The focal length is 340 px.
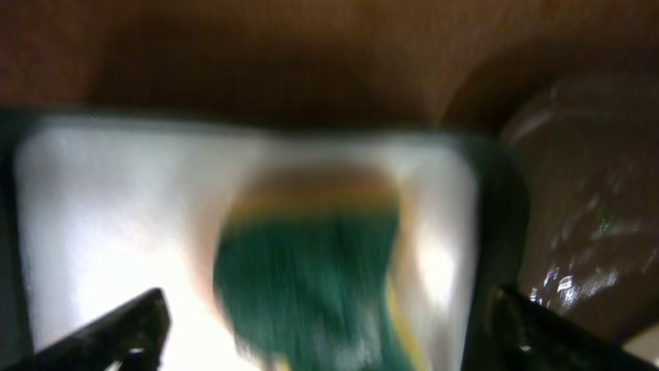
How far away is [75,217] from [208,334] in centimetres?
6.8

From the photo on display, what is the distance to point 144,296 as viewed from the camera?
0.09 metres

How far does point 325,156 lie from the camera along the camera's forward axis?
0.13m

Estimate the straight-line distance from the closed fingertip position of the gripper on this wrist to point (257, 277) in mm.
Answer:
45

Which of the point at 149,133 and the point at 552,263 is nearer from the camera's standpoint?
the point at 149,133

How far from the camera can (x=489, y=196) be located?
13.2 cm

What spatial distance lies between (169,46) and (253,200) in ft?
0.23

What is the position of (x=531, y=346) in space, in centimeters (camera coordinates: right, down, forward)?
(4.6, 3.7, 7.6)

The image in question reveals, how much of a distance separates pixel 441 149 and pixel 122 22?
0.438 ft

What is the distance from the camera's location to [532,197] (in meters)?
0.15

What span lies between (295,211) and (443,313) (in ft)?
0.25

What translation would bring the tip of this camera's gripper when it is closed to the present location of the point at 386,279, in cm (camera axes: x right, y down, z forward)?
(2.4, 0.4, 4.1)

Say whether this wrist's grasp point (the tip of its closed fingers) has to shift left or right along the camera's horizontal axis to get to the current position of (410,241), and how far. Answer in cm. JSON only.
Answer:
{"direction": "right", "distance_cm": 3.3}

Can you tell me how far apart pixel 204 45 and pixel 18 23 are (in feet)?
0.23

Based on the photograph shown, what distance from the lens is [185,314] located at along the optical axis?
13.6 cm

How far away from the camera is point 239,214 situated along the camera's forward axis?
129mm

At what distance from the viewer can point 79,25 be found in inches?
5.05

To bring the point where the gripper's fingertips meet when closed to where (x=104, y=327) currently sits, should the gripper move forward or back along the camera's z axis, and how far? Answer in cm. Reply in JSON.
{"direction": "back", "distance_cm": 2.4}

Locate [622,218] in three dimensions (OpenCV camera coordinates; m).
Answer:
(0.137, 0.015, 0.155)

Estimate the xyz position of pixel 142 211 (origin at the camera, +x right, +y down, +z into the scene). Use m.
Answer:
(-0.071, 0.010, 0.126)

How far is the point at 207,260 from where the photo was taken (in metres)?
0.13

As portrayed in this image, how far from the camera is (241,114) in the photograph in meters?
0.14

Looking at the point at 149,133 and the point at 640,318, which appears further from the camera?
the point at 640,318

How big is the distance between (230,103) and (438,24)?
9.1cm

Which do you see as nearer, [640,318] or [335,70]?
[335,70]
